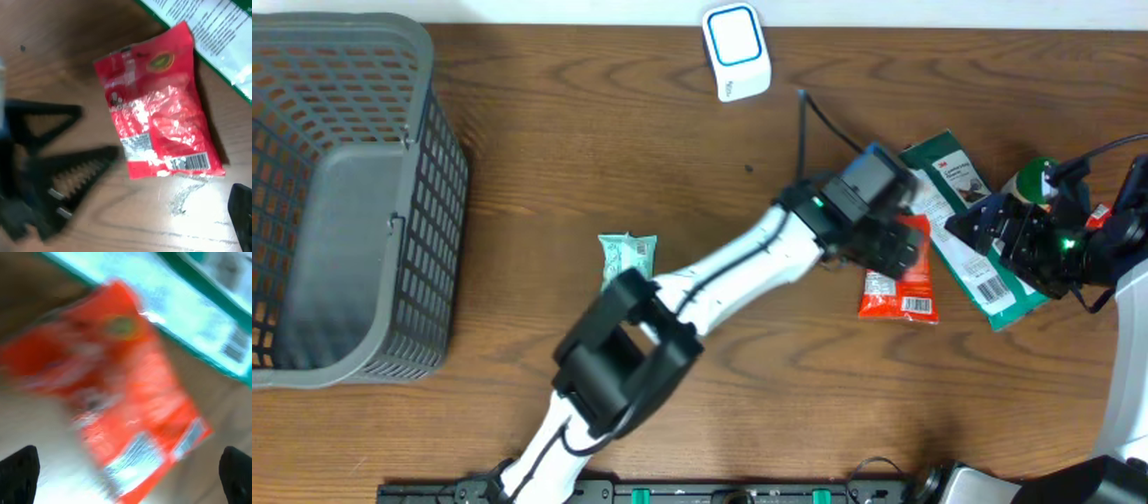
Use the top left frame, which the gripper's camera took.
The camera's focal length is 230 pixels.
For the next grasp on the packet @ x=163, y=105, shift left or shift right?
A: right B: left
Answer: A
The packet @ x=163, y=105: still ahead of the fingertips after they advance 9 inches in the direction they face?
A: Yes B: No
Answer: B
